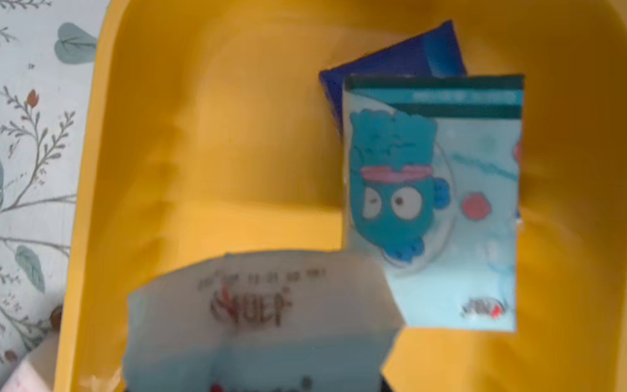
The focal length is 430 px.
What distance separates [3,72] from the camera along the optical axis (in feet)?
0.610

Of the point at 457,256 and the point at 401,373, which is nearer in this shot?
the point at 457,256

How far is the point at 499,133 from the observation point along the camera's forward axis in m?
0.131

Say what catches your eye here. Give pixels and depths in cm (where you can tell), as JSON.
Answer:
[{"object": "navy packet", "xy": [400, 56], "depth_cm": 16.1}, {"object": "light blue packet", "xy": [252, 348]}, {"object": "cartoon packet", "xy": [433, 201], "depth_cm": 13.5}]

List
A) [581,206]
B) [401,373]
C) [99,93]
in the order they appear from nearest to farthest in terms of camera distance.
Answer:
1. [99,93]
2. [581,206]
3. [401,373]

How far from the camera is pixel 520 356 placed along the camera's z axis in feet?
0.591

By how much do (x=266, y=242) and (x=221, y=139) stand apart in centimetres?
4.6

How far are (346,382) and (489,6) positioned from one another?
0.459 feet

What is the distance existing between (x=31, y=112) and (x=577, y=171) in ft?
0.736

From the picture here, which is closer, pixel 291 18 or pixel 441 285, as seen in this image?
pixel 441 285

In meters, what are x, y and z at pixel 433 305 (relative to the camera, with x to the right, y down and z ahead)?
(0.035, 0.029, 0.142)

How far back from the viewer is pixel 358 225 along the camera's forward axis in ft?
0.449

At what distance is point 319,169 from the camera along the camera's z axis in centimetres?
18.8

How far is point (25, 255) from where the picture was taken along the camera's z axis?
0.198 metres

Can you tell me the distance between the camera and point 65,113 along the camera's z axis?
0.622ft

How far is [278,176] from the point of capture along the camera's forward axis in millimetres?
188

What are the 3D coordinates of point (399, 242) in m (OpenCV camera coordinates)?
(0.025, 0.012, 0.137)
